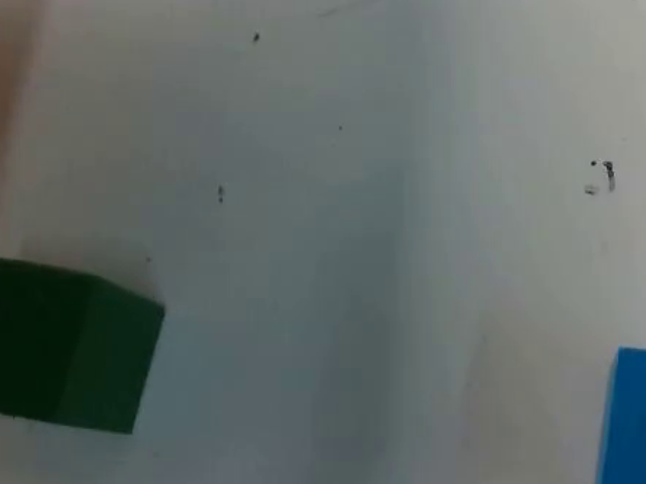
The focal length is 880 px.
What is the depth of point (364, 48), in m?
0.34
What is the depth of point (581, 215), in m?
0.32
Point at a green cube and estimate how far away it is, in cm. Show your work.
Location: (61, 342)
Edges: (41, 420), (68, 270)
Apparent size = √((68 - 41)² + (420 - 270)²) = 152 px
Real size ≈ 4.9 cm
Distance = focal length × real size / apparent size = 880 × 4.9 / 152 = 28.4 cm
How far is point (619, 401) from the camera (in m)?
0.26
